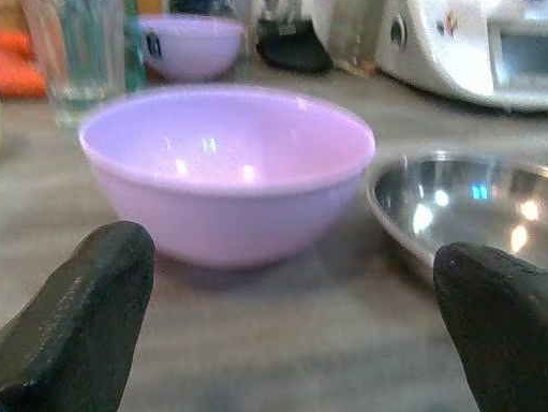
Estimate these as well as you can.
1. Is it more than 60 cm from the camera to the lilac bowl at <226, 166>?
No
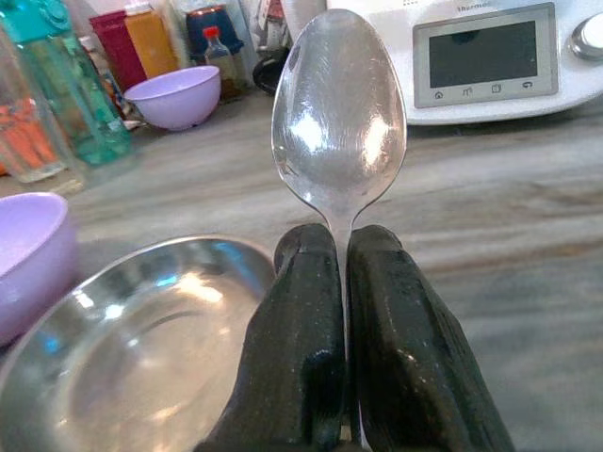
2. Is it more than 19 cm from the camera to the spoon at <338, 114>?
No
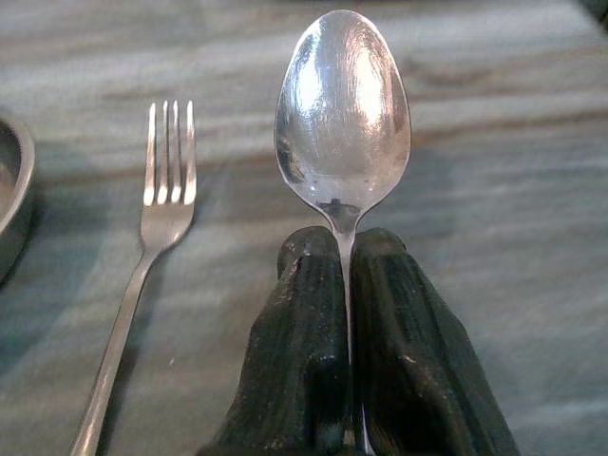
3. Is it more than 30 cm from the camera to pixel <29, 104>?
No
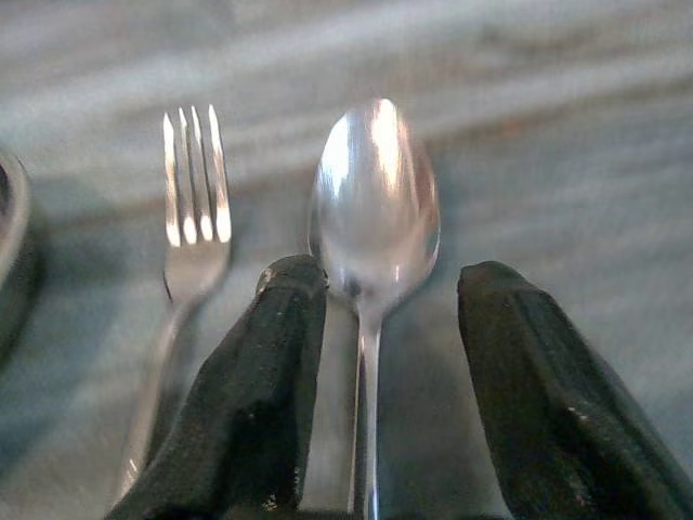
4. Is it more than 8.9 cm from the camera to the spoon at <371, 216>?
Yes
